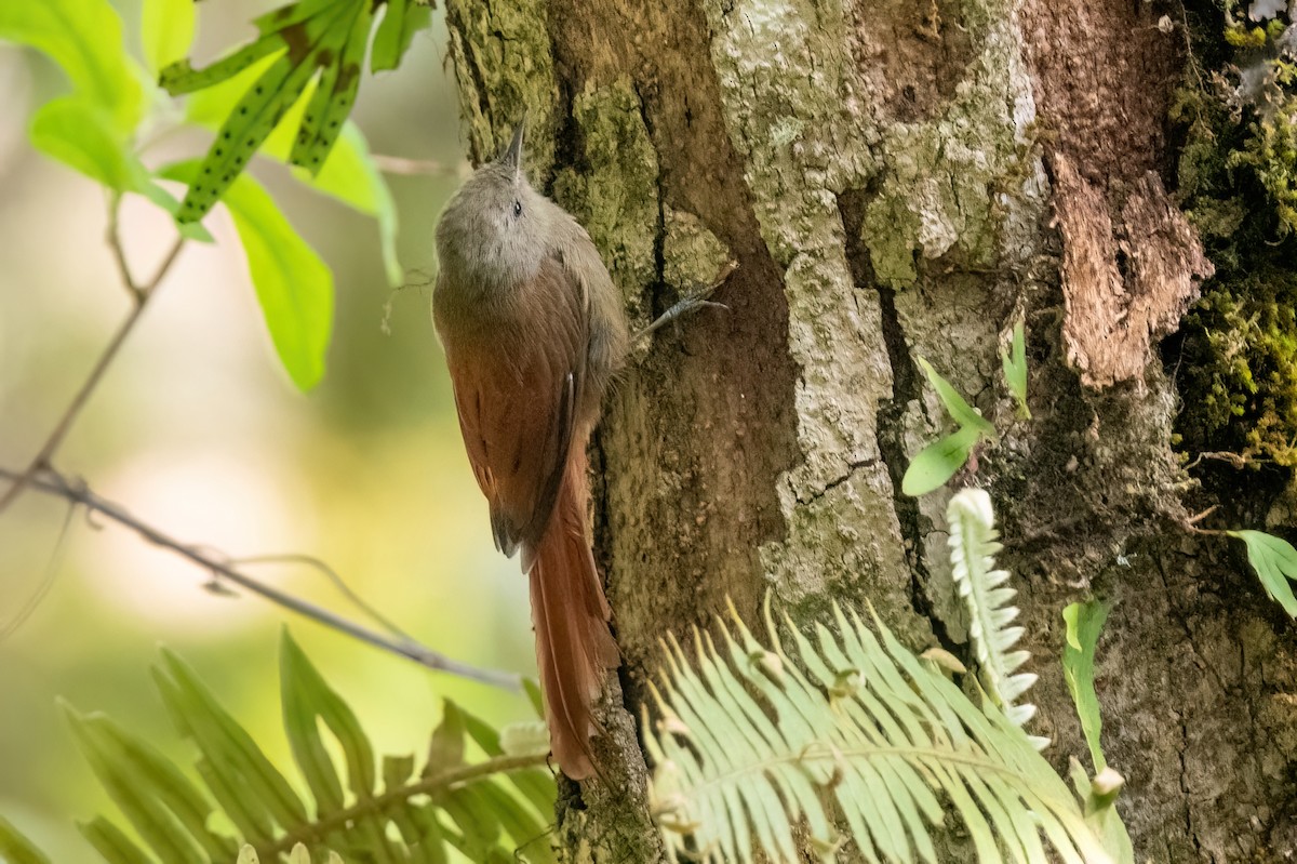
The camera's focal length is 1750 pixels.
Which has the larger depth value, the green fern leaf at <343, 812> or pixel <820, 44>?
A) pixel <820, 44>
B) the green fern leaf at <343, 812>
B
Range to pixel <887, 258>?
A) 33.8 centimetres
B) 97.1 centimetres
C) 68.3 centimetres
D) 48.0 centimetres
A
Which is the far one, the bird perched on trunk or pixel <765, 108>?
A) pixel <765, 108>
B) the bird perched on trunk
B
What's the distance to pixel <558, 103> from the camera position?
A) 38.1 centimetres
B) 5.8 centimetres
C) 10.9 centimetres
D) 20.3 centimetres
A
